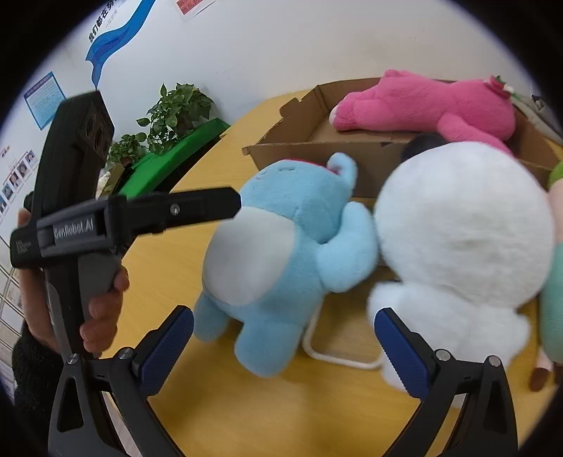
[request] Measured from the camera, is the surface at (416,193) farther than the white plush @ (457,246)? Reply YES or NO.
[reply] YES
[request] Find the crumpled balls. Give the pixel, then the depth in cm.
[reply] not found
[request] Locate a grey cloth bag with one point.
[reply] grey cloth bag not visible
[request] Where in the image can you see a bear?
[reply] (282,246)
